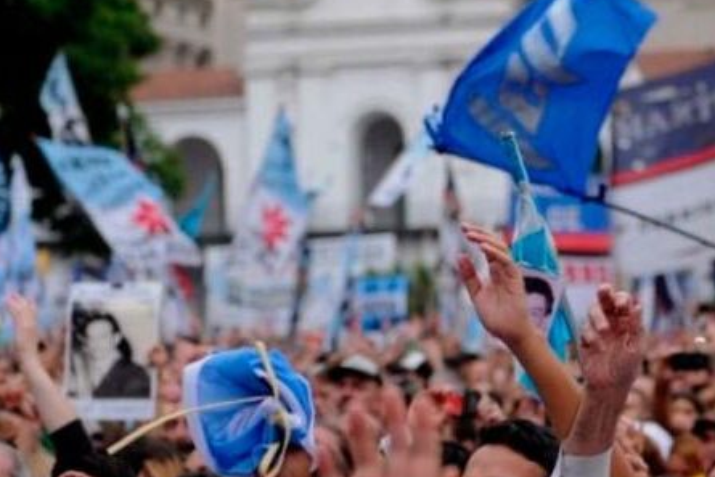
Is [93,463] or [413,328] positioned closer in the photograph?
[93,463]

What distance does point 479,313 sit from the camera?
20.7 ft

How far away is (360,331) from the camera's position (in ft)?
98.7

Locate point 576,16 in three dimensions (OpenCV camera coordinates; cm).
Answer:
(81, -82, 1243)

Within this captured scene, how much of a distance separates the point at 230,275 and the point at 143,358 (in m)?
14.3

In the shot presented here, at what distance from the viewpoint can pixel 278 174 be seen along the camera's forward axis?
1194 inches

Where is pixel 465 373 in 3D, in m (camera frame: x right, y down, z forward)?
(0.59, 0.74, 18.39)

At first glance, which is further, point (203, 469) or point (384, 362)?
point (384, 362)

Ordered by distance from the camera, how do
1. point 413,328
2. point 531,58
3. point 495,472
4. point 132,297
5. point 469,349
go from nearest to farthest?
point 495,472 → point 531,58 → point 132,297 → point 469,349 → point 413,328

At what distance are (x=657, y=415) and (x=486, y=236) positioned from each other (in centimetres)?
717

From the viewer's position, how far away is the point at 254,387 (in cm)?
738

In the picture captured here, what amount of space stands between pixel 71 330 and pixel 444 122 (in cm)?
285

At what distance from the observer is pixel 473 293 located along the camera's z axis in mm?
6326

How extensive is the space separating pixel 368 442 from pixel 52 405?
4.90 meters

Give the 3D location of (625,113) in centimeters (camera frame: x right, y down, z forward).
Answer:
(171, -80, 2145)

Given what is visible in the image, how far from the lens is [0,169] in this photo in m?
27.5

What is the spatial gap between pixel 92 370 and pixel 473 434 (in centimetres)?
325

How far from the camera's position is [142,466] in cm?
970

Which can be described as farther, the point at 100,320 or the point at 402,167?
the point at 402,167

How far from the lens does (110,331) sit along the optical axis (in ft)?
46.9

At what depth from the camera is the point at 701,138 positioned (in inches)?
813

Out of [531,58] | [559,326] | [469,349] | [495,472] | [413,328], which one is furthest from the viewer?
[413,328]

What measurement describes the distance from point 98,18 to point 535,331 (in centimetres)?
4459
